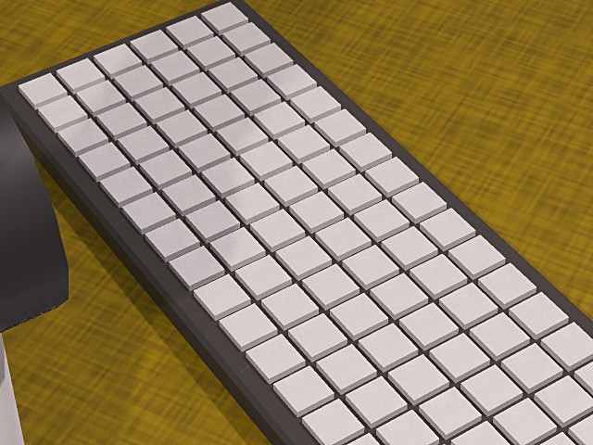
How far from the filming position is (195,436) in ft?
1.934

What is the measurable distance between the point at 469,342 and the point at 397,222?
0.226ft

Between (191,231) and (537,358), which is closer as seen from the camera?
(537,358)

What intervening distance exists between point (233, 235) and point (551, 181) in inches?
5.75

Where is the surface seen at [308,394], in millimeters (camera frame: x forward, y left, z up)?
(579, -4, -62)

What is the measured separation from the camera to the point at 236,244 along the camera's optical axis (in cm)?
63.5

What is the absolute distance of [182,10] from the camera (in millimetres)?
779

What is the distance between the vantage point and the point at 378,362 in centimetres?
59.0

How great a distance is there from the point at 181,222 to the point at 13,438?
0.670 ft

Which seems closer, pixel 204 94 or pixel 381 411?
pixel 381 411

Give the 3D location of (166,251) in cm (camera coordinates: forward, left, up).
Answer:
(63.3, 5.2, -1.2)

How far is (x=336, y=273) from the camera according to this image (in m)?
0.623

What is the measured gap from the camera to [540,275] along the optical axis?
625mm

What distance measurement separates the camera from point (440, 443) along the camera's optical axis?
0.566m

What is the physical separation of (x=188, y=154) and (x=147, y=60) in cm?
6.9

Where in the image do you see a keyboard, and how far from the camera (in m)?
(305, 244), 0.635 m

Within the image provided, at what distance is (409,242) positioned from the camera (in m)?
0.635

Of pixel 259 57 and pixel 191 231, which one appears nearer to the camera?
pixel 191 231
